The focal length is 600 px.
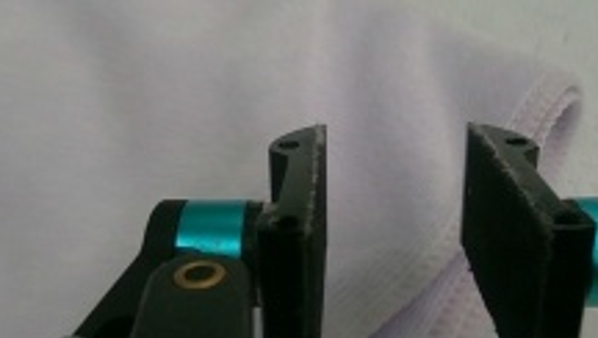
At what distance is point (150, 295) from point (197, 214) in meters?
0.017

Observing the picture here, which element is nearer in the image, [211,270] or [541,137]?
[211,270]

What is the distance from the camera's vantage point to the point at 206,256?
7.3 centimetres

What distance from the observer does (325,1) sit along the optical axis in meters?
0.196

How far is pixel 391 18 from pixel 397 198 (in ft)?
0.216

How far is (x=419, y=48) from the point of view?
169 millimetres

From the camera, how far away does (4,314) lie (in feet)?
0.493

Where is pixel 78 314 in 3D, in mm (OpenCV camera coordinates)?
(-51, 34, 145)

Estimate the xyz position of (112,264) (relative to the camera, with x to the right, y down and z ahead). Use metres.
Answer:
(-0.046, 0.024, 0.154)

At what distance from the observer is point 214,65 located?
18.8 centimetres

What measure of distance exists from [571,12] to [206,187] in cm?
12.7

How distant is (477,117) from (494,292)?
75 millimetres

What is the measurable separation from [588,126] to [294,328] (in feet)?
0.405

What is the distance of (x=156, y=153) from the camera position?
172 millimetres

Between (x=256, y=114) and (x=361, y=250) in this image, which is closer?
(x=361, y=250)

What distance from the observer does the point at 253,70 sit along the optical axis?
0.606 feet

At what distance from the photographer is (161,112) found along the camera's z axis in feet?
0.591

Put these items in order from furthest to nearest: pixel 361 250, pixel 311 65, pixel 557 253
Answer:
1. pixel 311 65
2. pixel 361 250
3. pixel 557 253

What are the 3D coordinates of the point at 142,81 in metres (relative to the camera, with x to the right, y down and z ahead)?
(-0.048, -0.027, 0.187)

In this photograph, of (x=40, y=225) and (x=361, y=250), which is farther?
(x=40, y=225)

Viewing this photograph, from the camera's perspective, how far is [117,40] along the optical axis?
0.198 m

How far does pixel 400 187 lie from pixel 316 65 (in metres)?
0.053

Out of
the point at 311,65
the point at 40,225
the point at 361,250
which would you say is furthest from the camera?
the point at 311,65
